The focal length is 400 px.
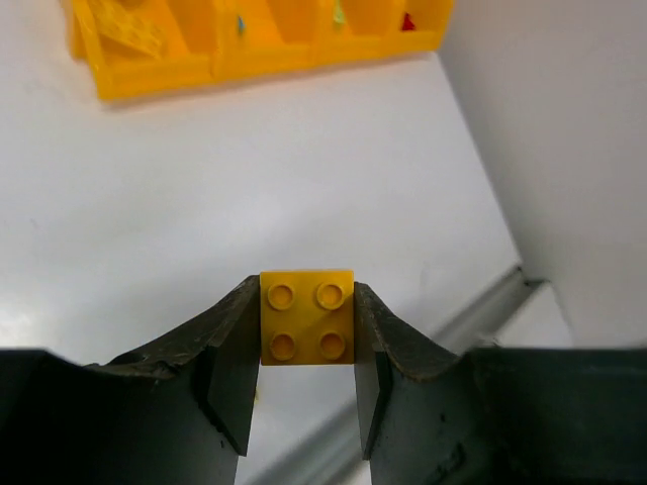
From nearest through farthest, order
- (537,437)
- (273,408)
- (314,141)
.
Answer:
(537,437) < (273,408) < (314,141)

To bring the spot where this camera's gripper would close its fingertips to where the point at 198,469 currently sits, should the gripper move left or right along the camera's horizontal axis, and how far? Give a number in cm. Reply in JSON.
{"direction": "left", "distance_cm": 1.8}

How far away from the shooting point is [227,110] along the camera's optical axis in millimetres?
418

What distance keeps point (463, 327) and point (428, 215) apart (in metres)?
0.170

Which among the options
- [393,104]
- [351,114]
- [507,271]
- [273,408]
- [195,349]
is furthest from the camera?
[507,271]

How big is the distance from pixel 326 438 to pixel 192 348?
38.7cm

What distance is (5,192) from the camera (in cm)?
30.0

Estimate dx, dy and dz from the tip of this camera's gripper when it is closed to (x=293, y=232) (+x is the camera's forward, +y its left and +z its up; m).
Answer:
(0.285, 0.027, 0.031)

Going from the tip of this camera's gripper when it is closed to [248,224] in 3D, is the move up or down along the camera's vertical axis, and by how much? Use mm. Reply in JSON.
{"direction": "up", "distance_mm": 38}

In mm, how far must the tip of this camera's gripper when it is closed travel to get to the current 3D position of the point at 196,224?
257

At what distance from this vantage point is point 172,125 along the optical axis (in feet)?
1.253

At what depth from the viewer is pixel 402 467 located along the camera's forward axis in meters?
0.069

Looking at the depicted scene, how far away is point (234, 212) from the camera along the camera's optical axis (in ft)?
1.314

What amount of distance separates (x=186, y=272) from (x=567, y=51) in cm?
57.7

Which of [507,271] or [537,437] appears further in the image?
[507,271]

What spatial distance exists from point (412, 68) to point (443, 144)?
5.02 inches

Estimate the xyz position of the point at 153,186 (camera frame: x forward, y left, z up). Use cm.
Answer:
(36.2, 15.6, 5.5)

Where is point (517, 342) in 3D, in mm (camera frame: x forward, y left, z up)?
(606, -297, -148)

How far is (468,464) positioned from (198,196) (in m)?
0.374

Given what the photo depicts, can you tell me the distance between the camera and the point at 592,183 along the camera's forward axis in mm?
577

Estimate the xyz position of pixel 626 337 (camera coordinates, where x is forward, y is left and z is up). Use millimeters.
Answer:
(619, -478, -145)

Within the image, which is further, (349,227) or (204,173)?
(349,227)

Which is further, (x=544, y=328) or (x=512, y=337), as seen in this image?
(x=544, y=328)

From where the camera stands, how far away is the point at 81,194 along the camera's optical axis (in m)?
0.328

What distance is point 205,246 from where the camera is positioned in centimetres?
37.8

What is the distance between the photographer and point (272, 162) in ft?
1.433

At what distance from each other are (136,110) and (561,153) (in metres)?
0.580
